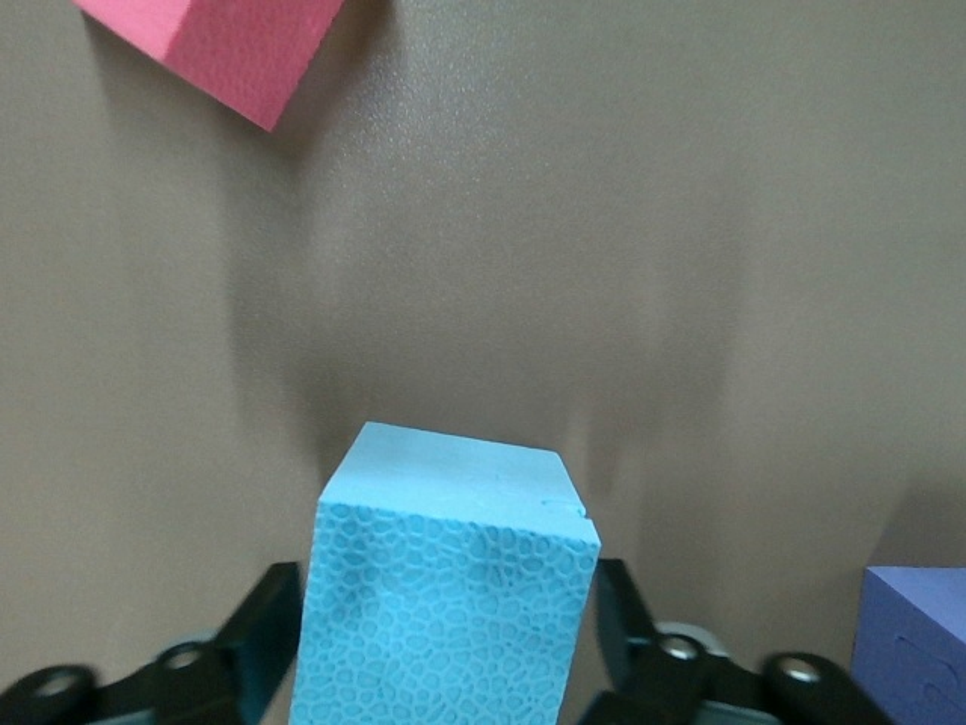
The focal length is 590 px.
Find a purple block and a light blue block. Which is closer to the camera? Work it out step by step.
Purple block: at (910, 641), depth ≈ 16.9 cm
Light blue block: at (458, 544), depth ≈ 11.6 cm
Comparison: 11.6 < 16.9
Closer to the camera: light blue block
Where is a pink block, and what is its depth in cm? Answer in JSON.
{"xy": [246, 52], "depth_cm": 12.8}
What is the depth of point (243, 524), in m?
0.183
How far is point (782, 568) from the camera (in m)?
0.190
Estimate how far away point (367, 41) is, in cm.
15.8
